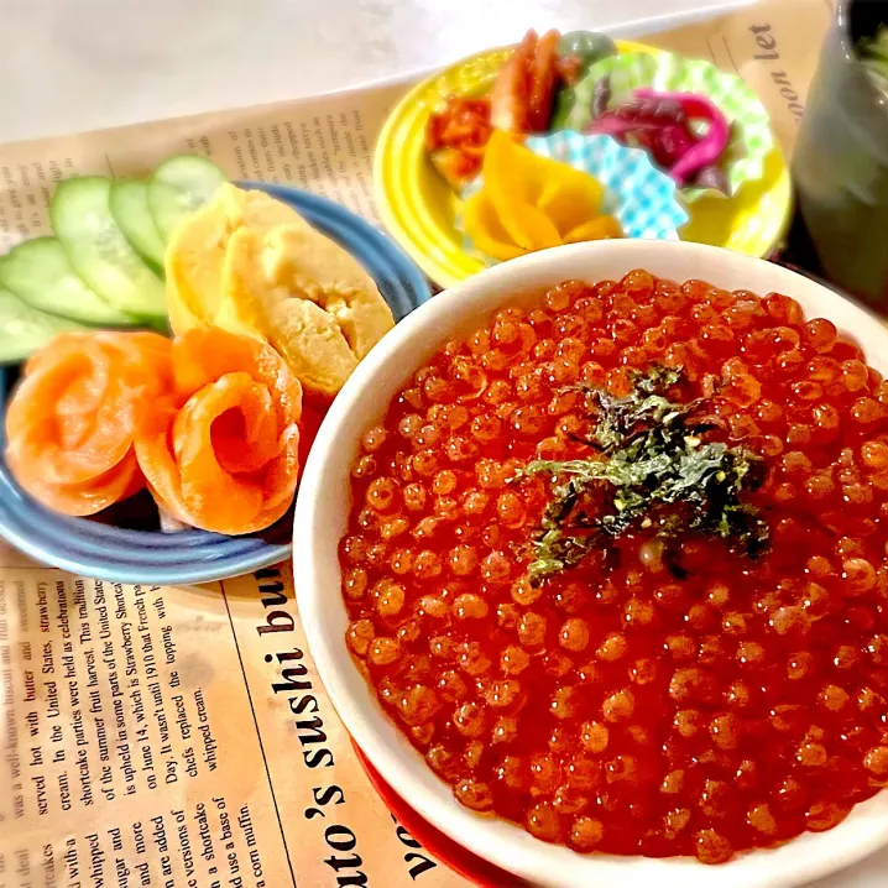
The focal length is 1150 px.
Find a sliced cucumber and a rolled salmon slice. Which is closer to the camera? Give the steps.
Sliced cucumber: pixel (104, 249), depth ≈ 28.5 cm
Rolled salmon slice: pixel (224, 434), depth ≈ 25.4 cm
Depths: 25.4 < 28.5
Closer to the camera: rolled salmon slice
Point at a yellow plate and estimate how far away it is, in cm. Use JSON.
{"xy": [438, 204], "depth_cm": 32.2}
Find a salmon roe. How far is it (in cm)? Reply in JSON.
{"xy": [647, 622], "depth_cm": 19.5}
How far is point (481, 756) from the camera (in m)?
0.20
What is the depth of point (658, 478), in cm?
19.4
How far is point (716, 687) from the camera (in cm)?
19.5
